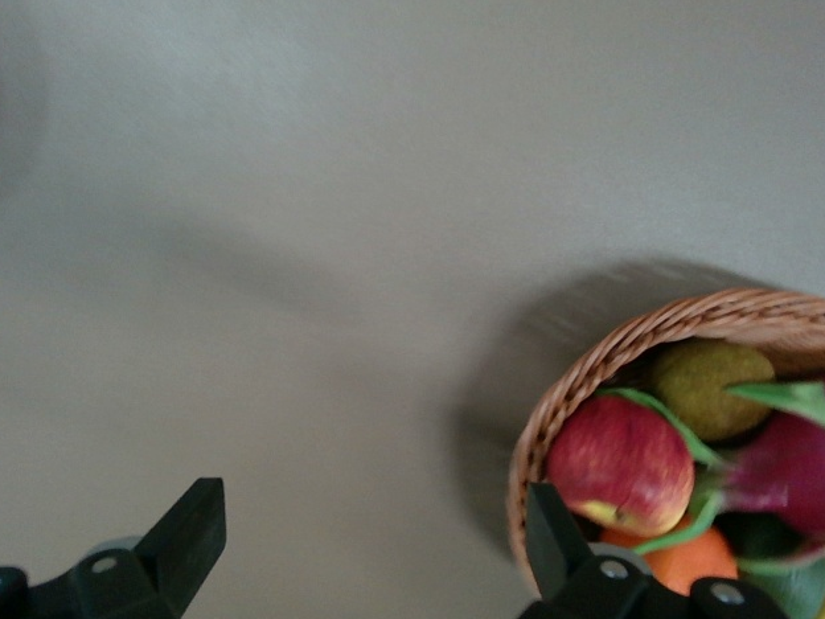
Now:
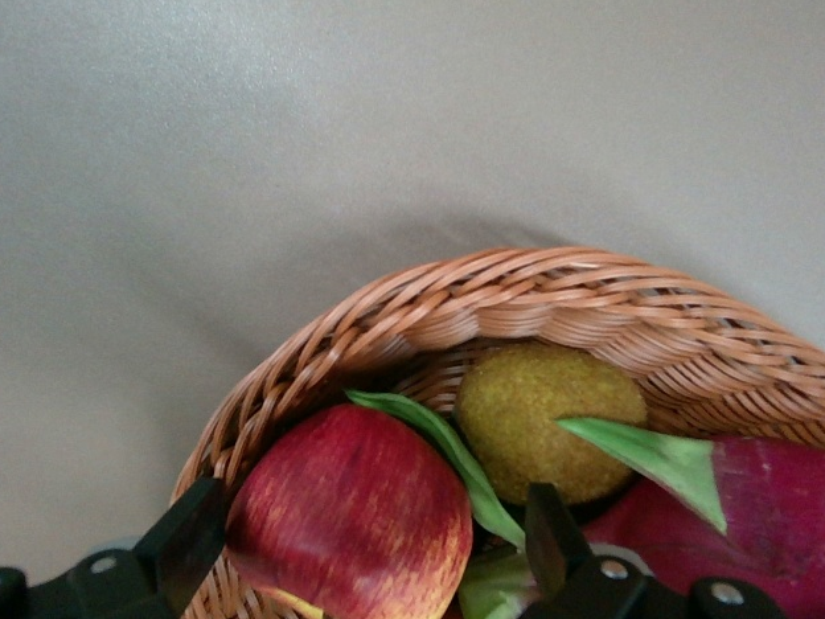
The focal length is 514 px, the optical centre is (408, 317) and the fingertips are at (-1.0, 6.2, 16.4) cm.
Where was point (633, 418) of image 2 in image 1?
[768, 377]
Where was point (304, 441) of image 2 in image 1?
[594, 422]
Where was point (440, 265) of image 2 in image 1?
[645, 319]
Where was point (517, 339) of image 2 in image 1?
[680, 340]
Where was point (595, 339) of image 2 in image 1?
[735, 334]
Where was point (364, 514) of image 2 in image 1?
[645, 459]
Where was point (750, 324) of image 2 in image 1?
out of view
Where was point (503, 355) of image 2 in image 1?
[677, 354]
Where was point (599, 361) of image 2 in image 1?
[737, 345]
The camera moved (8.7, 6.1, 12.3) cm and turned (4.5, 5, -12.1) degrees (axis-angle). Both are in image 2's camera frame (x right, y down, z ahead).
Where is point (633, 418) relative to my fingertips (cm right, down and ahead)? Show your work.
In image 1: (768, 377)
Lens distortion: small
With the camera's turn undone = (768, 377) rotated by (-4.5, -5, 12.1) degrees = (687, 481)
Parallax in y = 481 - 418 = 63 px
Pixels from centre = 481 - 317 = 164 px
Depth = (focal length · move down - pixels from centre · move ahead) / parallax = (514 · 6.1 - 164 · 12.3) / 63 = (3135.4 - 2017.2) / 63 = 1118.2 / 63 = 17.7 cm
Right of the camera = (x - centre x) · depth / focal length = (633 - 408) · 17.7 / 514 = 7.7 cm
Down from the camera = (y - centre y) · depth / focal length = (418 - 317) · 17.7 / 514 = 3.5 cm
Offset = (right, down, depth) - fingertips = (7.7, 3.5, 17.7) - (-1.0, 6.2, 16.4) = (8.7, -2.7, 1.3) cm
Between the fingers? no
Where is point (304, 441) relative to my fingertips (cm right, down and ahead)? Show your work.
In image 1: (594, 422)
Lens distortion: small
With the camera's turn undone = (594, 422) rotated by (-4.5, -5, 12.1) degrees = (518, 493)
Parallax in x = 518 - 304 = 214 px
Pixels from centre = 518 - 408 = 110 px
Depth = (focal length · move right - pixels from centre · move ahead) / parallax = (514 · 8.7 - 110 · 12.3) / 214 = (4471.8 - 1353) / 214 = 3118.8 / 214 = 14.6 cm
Right of the camera = (x - centre x) · depth / focal length = (304 - 408) · 14.6 / 514 = -3.0 cm
Down from the camera = (y - centre y) · depth / focal length = (441 - 317) · 14.6 / 514 = 3.5 cm
Offset = (right, down, depth) - fingertips = (-3.0, 3.5, 14.6) - (-1.0, 6.2, 16.4) = (-2.0, -2.7, -1.8) cm
Between the fingers? no
